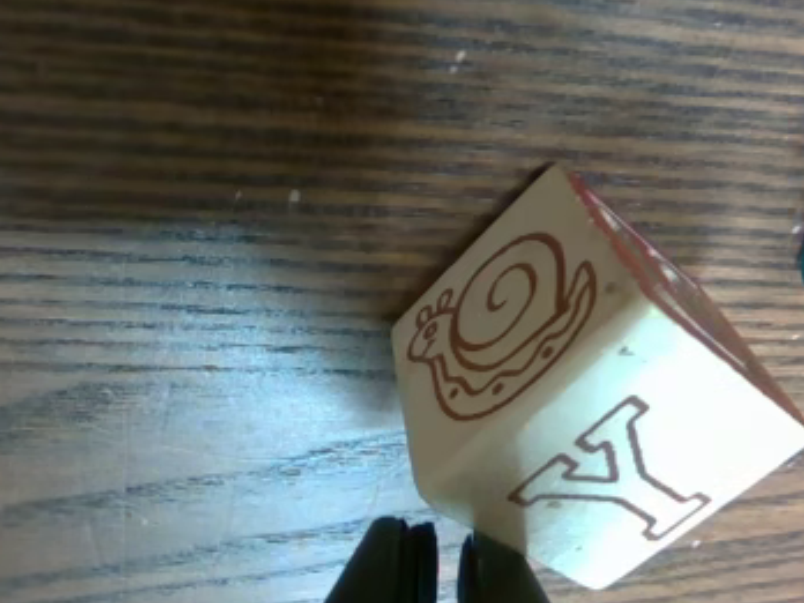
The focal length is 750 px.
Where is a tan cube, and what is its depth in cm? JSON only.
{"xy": [599, 417], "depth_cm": 7.5}
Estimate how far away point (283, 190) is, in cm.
8.8
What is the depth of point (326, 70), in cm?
8.1
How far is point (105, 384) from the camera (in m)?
0.101
